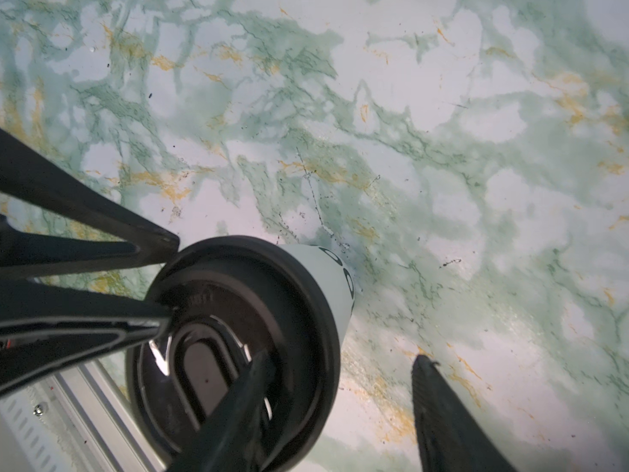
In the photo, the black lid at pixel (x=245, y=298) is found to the left of the gripper.
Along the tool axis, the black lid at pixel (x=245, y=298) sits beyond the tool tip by 1.4 centimetres.
